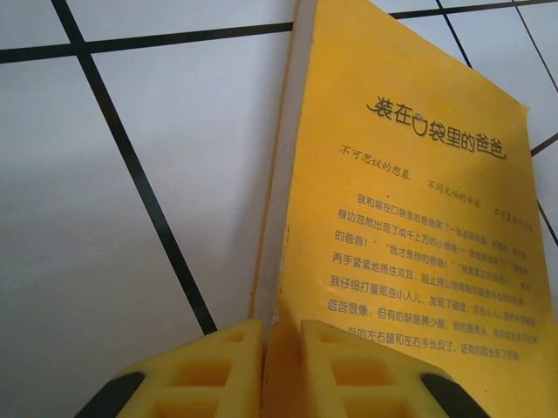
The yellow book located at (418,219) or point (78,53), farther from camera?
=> The yellow book located at (418,219).
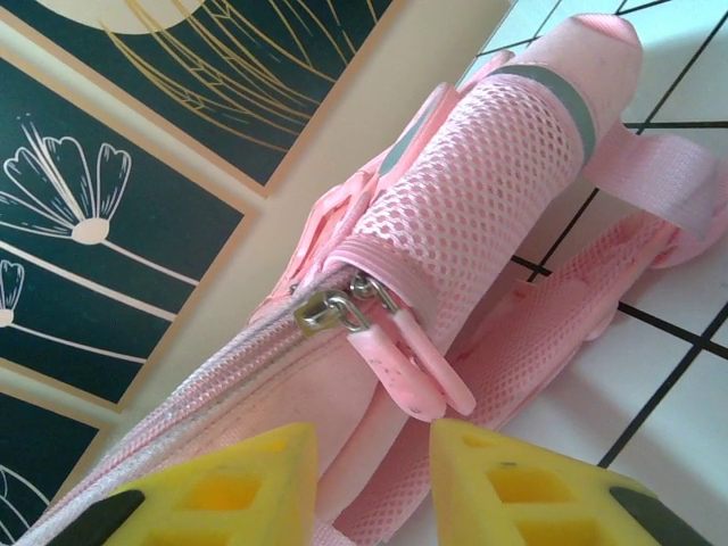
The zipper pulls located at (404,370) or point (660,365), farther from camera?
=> Point (660,365).
